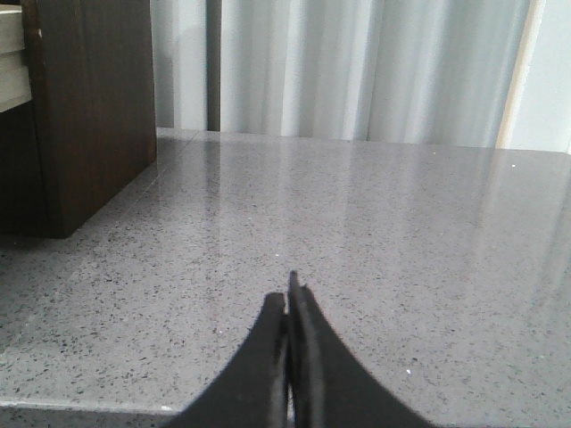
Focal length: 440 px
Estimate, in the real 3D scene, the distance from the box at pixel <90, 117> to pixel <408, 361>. 0.324 meters
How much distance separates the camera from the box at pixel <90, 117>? 0.391 meters
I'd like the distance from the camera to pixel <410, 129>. 0.803 meters
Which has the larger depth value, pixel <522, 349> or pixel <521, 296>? pixel <521, 296>
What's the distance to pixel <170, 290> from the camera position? 0.309 meters
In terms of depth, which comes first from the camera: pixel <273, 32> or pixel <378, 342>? pixel <378, 342>
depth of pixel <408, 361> 0.256 meters
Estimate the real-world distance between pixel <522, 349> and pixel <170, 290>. 0.231 meters
